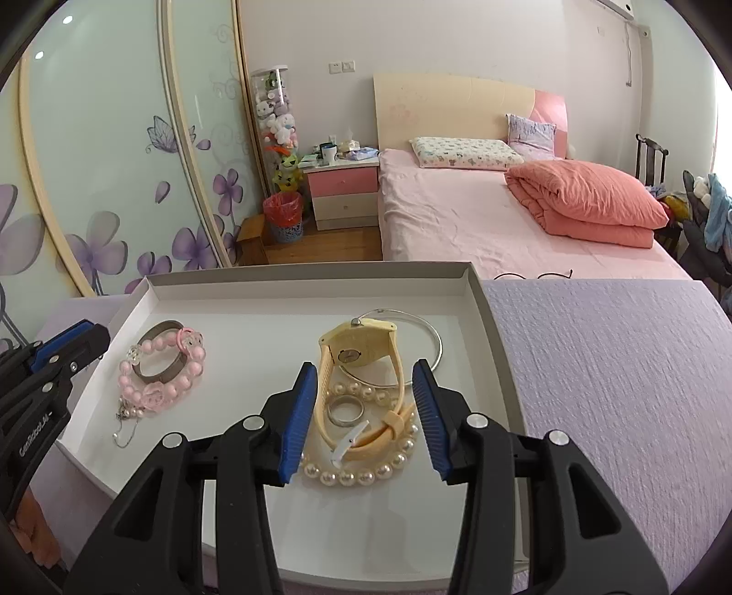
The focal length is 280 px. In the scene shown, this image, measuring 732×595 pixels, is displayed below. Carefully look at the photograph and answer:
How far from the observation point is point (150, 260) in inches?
34.46

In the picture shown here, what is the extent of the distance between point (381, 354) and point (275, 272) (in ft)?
0.387

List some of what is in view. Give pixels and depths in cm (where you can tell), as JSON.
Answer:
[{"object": "pink bead bracelet", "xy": [160, 382]}, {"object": "lilac textured tablecloth", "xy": [595, 366], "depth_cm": 15.8}, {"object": "thin silver bangle", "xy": [436, 348]}, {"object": "yellow watch", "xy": [362, 350], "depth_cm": 17.1}, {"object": "silver ring", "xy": [347, 411]}, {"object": "tray", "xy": [485, 321], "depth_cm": 17.4}]

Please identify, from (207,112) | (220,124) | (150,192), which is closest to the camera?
(150,192)

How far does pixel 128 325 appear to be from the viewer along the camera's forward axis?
210 millimetres

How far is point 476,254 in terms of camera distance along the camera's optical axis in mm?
797

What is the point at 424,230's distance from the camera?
919 mm

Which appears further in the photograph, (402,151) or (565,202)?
(402,151)

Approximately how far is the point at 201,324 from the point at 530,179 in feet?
4.252

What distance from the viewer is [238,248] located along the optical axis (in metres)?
1.597

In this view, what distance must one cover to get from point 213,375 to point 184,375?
2.4 centimetres

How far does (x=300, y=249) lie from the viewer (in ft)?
5.659

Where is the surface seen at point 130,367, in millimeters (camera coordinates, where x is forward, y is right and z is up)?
(172, -199, -60)

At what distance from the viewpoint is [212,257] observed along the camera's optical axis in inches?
52.95

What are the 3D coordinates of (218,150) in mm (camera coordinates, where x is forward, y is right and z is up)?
(1290, -834, 832)

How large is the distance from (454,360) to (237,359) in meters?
0.156

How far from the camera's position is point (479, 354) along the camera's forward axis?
173mm

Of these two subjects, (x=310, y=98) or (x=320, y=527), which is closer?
(x=320, y=527)
